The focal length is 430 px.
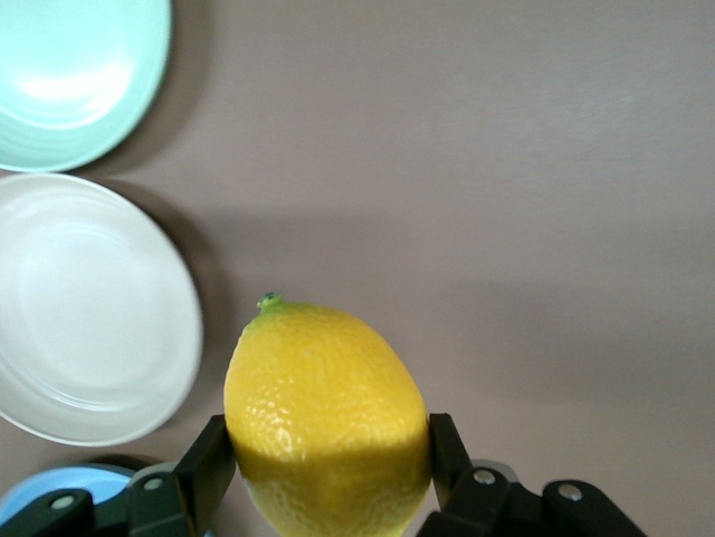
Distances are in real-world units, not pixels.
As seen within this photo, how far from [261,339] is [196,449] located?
0.124 ft

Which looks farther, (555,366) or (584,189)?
(555,366)

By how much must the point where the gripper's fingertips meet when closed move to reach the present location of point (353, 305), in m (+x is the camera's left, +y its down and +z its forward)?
(-0.006, -0.036, 0.128)

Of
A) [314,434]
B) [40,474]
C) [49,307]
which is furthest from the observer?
[40,474]

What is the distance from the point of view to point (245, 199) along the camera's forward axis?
0.932 feet

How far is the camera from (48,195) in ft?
0.933

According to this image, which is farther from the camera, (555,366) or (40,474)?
(40,474)

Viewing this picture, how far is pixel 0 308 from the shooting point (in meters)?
0.313

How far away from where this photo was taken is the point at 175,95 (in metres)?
0.275

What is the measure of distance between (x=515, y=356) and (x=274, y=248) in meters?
0.176

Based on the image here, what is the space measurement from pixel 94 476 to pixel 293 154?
0.940 ft

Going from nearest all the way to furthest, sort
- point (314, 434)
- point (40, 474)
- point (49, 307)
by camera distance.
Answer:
1. point (314, 434)
2. point (49, 307)
3. point (40, 474)

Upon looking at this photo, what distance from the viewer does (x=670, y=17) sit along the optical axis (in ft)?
0.776

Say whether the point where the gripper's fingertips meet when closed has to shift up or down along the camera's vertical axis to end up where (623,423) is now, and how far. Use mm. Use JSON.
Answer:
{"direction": "down", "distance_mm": 44}

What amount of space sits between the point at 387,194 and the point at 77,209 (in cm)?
20.5

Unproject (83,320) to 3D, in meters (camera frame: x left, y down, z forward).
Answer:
(0.200, 0.036, 0.309)

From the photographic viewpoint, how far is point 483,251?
0.902 ft

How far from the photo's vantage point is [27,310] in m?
0.313

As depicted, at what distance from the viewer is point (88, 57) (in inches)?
10.54

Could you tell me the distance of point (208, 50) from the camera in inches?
10.50

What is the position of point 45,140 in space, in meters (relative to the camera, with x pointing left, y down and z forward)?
(0.204, -0.084, 0.277)

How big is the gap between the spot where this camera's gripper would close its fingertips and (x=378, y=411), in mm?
42

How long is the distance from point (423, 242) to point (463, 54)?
0.372 ft

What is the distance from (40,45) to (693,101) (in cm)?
39.3

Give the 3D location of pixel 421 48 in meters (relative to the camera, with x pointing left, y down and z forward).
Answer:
(-0.036, -0.131, 0.254)

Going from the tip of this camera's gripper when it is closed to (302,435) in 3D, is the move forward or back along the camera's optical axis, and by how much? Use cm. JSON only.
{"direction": "back", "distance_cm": 4.0}
